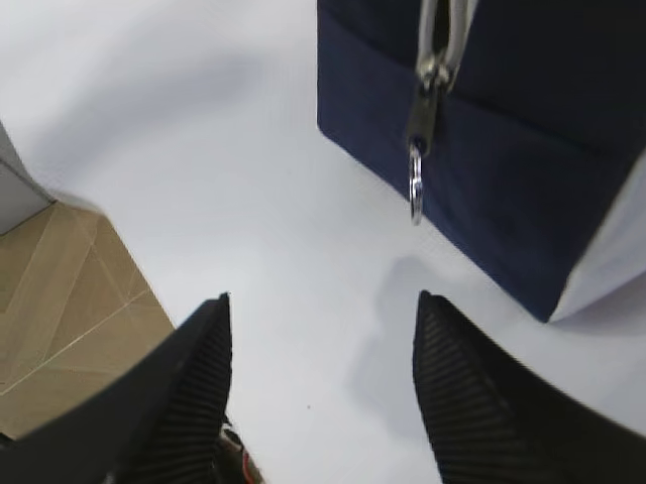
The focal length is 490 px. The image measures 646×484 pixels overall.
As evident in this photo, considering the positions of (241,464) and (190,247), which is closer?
(241,464)

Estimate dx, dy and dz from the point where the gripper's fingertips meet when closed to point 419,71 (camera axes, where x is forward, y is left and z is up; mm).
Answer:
(26, -29, 71)

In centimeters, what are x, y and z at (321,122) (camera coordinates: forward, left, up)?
(22.9, 0.2, 4.7)

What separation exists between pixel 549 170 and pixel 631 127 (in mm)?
26

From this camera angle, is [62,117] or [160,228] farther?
[62,117]

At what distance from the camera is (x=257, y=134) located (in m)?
0.276

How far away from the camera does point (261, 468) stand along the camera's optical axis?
197 mm

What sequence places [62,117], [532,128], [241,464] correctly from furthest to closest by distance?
[62,117]
[241,464]
[532,128]

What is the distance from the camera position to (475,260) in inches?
7.91

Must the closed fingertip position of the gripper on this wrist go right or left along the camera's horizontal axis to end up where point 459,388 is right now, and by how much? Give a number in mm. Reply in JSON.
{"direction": "right", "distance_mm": 25}

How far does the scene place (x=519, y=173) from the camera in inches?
5.73

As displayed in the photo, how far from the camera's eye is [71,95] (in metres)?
0.322

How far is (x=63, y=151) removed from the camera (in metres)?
0.296

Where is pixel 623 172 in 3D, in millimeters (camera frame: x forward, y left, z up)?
(121, -72, 12)

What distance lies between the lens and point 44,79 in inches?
13.22

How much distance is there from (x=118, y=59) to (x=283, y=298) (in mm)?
209

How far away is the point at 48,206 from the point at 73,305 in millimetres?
310

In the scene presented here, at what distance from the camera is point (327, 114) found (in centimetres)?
21.7

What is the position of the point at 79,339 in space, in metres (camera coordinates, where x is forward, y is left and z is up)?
(1.029, 0.507, -0.238)

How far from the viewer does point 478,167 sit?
6.17 inches

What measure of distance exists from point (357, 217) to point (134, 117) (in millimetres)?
152

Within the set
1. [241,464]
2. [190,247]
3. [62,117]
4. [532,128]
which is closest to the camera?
[532,128]

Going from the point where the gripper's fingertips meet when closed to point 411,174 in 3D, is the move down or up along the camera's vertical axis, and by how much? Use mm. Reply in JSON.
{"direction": "up", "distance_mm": 43}

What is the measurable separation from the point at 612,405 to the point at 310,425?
116 millimetres

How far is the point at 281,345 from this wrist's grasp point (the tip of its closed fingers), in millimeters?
110

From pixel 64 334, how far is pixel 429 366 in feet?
3.649

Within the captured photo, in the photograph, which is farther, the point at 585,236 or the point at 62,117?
the point at 62,117
